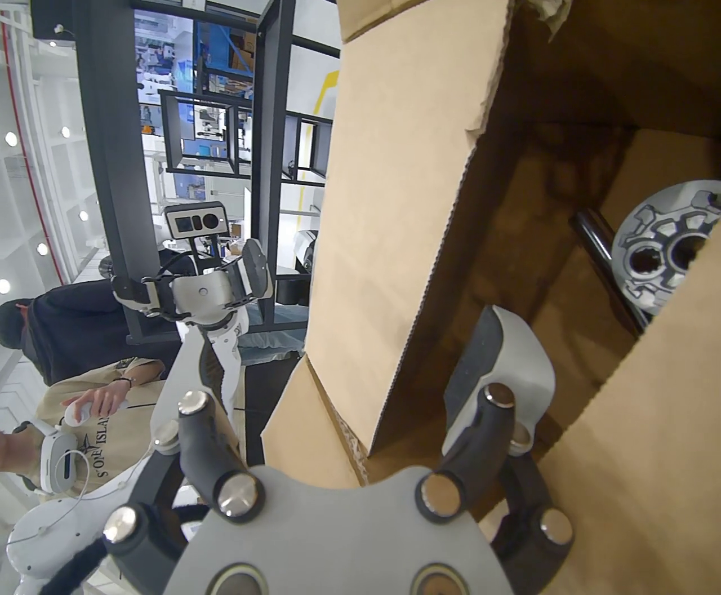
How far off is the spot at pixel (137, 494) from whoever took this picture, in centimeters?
6.8
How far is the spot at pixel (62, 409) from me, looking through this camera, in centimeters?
70.9
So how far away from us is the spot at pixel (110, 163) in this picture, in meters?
0.504
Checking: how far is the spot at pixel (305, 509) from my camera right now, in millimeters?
57
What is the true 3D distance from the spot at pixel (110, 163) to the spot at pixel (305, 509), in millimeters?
719
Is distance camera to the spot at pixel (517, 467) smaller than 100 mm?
yes
